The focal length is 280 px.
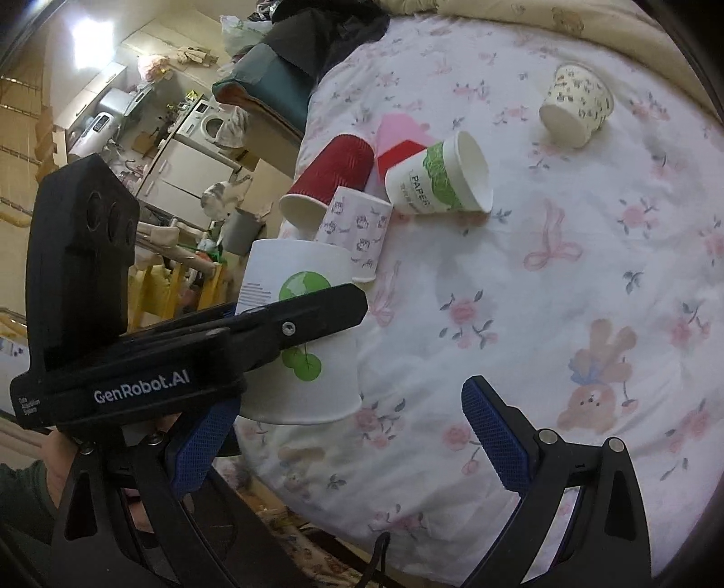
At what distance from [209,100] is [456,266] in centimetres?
318.0

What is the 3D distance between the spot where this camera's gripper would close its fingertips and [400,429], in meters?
0.109

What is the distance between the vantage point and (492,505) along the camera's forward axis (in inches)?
5.20

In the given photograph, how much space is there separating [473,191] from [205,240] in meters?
2.381

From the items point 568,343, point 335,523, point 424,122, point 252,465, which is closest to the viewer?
point 568,343

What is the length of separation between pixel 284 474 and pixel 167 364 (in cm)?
25.0

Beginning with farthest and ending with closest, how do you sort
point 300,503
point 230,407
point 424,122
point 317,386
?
point 424,122 > point 300,503 > point 317,386 > point 230,407

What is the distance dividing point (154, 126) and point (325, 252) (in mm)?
3329

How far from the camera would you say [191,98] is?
201.1cm

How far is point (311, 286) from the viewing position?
11.9cm

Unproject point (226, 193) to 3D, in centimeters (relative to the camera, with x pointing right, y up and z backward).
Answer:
(-92.0, 79.7, -181.4)

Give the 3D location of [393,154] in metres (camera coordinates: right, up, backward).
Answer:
(0.040, 0.138, -0.234)

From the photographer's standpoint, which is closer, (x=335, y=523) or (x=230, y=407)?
(x=230, y=407)

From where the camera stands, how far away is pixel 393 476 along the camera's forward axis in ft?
0.616

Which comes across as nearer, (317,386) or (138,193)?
(317,386)

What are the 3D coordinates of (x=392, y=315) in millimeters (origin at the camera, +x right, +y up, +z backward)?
(37, -13, -252)

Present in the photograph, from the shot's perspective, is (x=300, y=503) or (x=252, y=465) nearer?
(x=300, y=503)

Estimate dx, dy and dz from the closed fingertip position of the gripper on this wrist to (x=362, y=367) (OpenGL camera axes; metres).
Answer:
(0.009, -0.023, -0.120)

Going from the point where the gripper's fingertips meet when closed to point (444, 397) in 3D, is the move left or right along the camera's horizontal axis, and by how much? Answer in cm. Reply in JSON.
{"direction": "right", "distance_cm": 7.0}

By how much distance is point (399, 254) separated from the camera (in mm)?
268

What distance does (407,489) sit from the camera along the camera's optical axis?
17.5 centimetres

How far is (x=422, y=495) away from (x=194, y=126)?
3.049 m

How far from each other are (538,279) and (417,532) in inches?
8.41

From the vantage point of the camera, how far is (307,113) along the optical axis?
1.677ft

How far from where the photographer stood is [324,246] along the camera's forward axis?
0.123 m

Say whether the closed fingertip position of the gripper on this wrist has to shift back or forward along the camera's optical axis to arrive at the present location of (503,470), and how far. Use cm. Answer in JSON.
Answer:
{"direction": "back", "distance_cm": 6.0}

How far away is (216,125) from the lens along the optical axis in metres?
2.202
